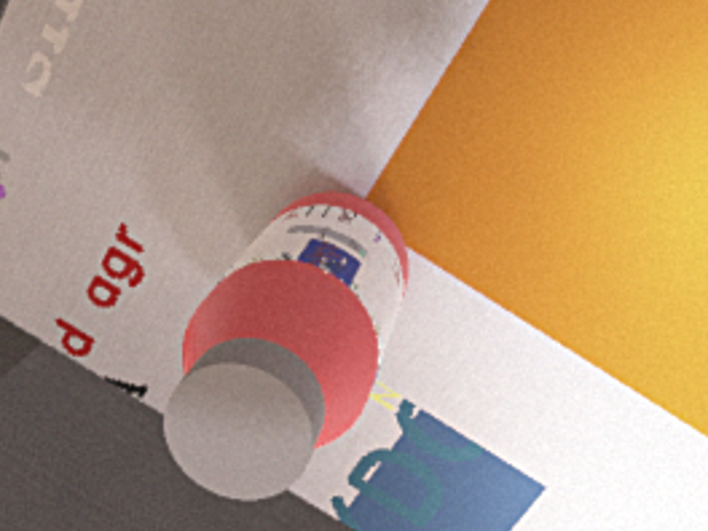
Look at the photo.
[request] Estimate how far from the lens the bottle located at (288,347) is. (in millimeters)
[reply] 202mm
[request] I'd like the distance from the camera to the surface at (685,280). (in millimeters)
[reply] 276mm
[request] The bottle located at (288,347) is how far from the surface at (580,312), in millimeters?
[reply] 113mm
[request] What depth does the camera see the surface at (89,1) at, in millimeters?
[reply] 279mm
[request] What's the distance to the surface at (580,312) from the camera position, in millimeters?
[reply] 284mm
